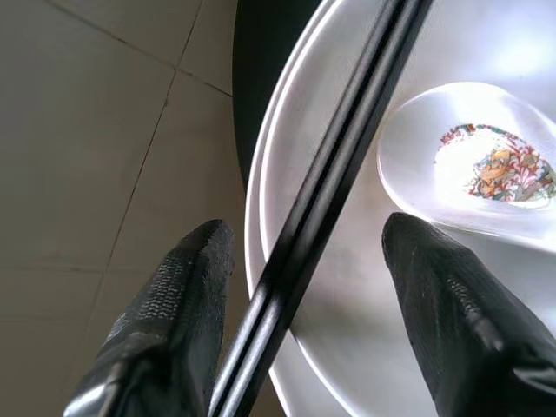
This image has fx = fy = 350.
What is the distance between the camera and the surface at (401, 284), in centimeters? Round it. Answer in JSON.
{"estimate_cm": 9}
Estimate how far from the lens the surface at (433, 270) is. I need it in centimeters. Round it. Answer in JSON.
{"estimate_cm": 7}
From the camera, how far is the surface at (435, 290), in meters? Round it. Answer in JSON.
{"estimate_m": 0.07}
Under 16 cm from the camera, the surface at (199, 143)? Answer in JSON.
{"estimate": false}
